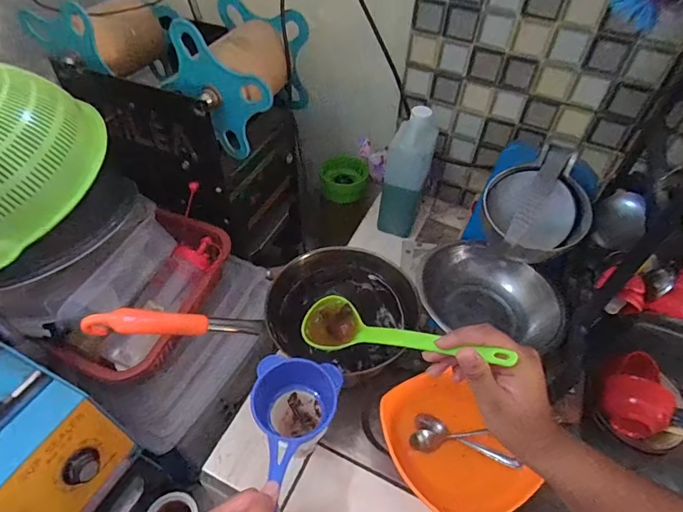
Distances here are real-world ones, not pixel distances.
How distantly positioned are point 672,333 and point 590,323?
305mm

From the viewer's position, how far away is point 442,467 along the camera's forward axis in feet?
1.705

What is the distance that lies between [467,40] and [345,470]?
61.7 centimetres

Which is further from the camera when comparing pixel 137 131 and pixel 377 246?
pixel 377 246

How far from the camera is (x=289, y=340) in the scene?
0.564 meters

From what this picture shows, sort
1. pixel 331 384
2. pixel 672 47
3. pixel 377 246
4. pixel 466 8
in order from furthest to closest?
pixel 377 246
pixel 466 8
pixel 672 47
pixel 331 384

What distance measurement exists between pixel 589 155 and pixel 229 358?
0.629 m

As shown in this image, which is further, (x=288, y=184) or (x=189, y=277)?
(x=288, y=184)

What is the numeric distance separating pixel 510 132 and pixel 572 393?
402 mm

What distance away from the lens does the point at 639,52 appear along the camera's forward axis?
1.786ft

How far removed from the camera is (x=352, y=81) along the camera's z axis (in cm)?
79.9

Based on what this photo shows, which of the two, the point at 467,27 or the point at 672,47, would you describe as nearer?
the point at 672,47

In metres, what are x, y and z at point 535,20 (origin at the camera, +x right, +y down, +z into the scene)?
(0.261, -0.317, 0.580)

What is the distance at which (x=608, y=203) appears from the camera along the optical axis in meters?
0.539

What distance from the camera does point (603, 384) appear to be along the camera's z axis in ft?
2.070

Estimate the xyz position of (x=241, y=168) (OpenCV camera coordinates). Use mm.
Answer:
(-150, -131, 646)

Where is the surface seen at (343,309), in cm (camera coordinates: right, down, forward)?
(0.2, 5.9, 48.0)

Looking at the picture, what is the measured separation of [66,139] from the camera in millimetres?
455

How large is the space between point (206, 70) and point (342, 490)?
1.754 feet

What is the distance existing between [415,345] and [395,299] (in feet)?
0.692

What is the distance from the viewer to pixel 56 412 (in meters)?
0.426

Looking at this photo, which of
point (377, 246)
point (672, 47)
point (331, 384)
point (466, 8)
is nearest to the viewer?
point (331, 384)

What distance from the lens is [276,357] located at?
47.5 centimetres
